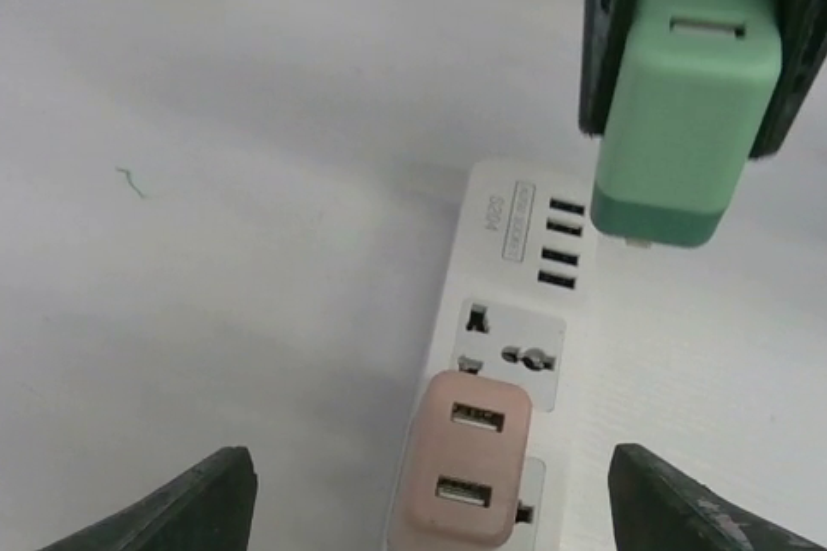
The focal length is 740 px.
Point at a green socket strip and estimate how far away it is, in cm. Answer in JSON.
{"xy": [704, 41], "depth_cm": 12.1}
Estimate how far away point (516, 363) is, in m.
0.231
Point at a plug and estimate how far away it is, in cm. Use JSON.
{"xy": [458, 502], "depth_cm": 16.3}
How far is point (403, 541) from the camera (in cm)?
17.5
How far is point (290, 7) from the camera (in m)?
0.326
